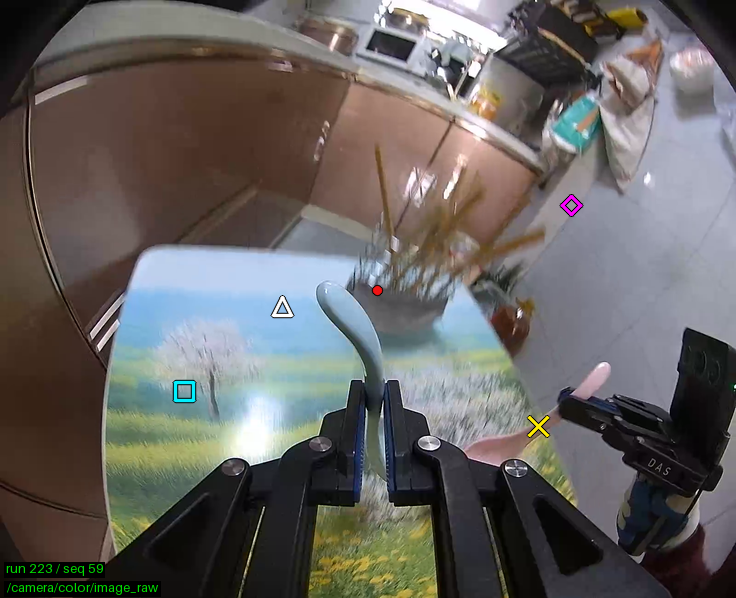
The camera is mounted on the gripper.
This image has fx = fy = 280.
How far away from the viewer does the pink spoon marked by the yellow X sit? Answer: About 156 millimetres from the camera.
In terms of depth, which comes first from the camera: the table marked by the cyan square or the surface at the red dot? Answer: Closer: the table marked by the cyan square
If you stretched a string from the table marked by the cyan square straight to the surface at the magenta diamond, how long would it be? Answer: Roughly 1303 millimetres.
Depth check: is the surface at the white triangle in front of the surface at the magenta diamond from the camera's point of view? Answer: yes
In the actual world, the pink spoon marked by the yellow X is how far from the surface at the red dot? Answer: Estimated: 227 millimetres.
